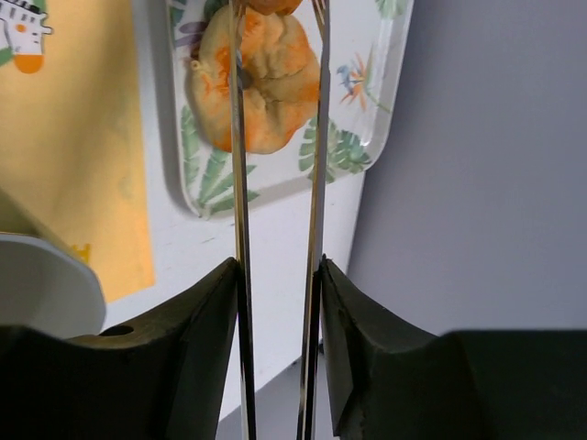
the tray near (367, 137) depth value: 18.3 inches
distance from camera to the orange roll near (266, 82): 10.4 inches
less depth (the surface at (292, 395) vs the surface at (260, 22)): the surface at (260, 22)
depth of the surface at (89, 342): 2.4 inches
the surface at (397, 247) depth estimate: 20.4 inches
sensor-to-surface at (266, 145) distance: 11.3 inches
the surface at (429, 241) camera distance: 19.0 inches
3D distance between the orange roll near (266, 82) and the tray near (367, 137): 9.1 inches
